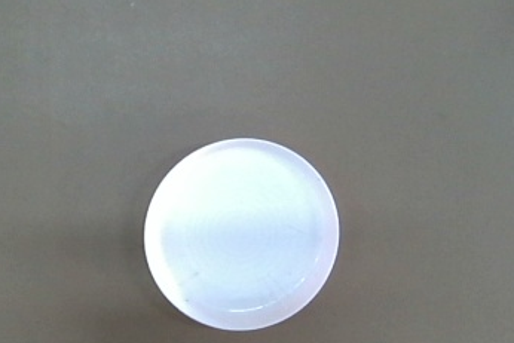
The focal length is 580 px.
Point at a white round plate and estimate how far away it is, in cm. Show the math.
Pixel: (239, 235)
Edge pixels: (144, 234), (337, 234)
Size in pixels = 337 - 144 = 193 px
Physical size ≈ 18.3 cm
Depth = focal length × physical size / size in pixels = 580 × 18.3 / 193 = 55.0 cm
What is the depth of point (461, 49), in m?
0.54
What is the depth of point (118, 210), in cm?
55.5
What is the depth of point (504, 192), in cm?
56.1
